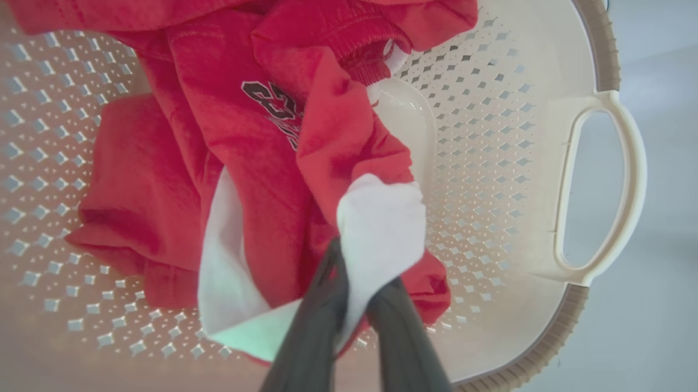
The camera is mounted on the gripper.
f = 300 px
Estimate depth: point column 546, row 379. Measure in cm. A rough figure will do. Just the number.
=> 38
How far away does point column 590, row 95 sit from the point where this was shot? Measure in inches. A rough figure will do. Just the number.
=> 6
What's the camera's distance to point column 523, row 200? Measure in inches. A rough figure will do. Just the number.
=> 7
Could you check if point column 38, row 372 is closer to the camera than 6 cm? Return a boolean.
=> false
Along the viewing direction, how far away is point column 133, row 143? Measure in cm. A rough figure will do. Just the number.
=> 16
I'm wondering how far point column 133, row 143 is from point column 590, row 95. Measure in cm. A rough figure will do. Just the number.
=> 25
